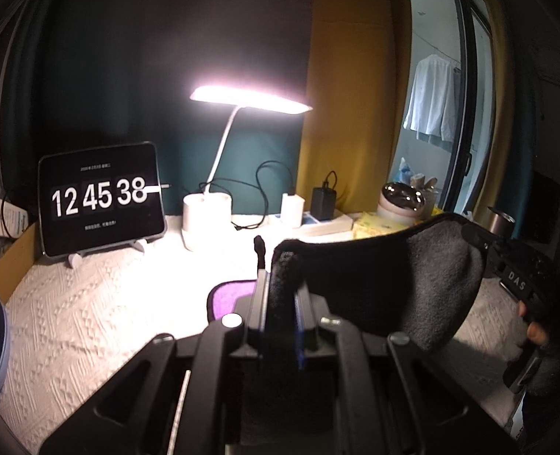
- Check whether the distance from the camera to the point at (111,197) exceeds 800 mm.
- no
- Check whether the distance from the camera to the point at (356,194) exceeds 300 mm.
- yes
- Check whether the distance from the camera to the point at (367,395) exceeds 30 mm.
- yes
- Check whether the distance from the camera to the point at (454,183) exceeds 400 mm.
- yes
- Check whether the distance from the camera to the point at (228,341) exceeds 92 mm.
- no
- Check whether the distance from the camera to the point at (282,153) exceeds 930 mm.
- no
